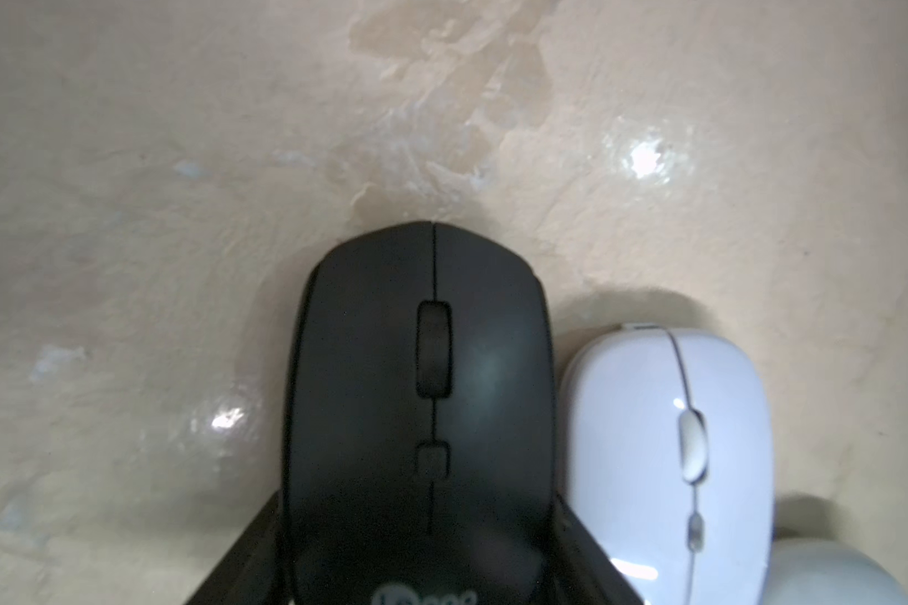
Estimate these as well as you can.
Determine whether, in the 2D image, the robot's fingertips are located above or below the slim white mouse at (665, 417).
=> below
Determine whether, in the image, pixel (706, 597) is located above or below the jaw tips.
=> below
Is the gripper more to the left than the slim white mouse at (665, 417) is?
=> yes
